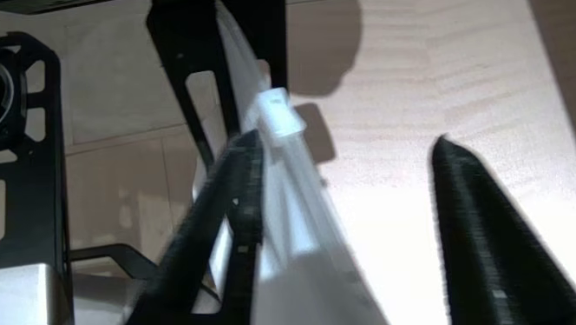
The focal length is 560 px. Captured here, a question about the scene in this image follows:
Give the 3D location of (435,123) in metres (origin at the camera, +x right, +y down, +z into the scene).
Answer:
(0.092, -0.024, 0.351)

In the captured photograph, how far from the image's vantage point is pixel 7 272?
0.456 meters

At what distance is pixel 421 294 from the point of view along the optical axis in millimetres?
313

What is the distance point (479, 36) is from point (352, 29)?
8.5 cm

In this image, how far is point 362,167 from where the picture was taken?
1.123 ft

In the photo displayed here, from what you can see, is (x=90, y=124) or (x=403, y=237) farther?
(x=90, y=124)

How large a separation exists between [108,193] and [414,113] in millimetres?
930

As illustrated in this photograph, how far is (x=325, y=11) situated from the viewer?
383 mm

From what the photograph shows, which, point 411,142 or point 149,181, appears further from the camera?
point 149,181

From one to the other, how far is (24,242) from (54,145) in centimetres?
9.2

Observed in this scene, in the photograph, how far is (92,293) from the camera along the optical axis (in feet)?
2.727

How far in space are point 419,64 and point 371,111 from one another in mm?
48

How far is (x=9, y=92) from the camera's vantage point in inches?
19.90

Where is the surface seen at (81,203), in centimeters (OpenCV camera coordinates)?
(-42.6, 8.5, 116.1)

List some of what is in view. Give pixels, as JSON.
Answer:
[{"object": "slider", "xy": [282, 113]}]

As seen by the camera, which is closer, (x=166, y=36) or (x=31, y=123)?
(x=166, y=36)

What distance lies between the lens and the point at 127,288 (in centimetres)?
85.1

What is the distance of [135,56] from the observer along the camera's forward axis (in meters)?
1.293
